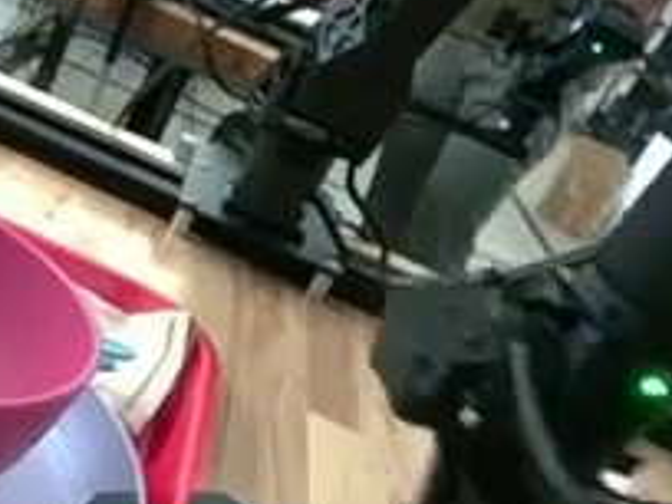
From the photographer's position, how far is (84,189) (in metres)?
0.746

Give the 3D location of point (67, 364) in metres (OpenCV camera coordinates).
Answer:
(-0.088, 0.036, 0.343)

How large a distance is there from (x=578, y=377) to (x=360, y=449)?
207 mm

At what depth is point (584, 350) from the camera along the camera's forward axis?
398 mm

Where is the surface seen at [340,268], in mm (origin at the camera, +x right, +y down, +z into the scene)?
(0, 13, 774)

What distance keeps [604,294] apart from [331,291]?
39.2 centimetres

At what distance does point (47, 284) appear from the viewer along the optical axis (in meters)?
0.371

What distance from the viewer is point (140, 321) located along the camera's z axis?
0.549 m

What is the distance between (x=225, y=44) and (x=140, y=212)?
102.2 cm

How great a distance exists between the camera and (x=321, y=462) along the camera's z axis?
1.801 ft

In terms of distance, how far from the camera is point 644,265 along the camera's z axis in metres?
0.386

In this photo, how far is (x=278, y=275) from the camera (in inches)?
30.17

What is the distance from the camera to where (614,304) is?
39.5 centimetres

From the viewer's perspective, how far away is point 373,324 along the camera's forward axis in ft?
2.539

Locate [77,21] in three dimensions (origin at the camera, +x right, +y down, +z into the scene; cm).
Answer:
(-42.0, -37.5, 173.2)
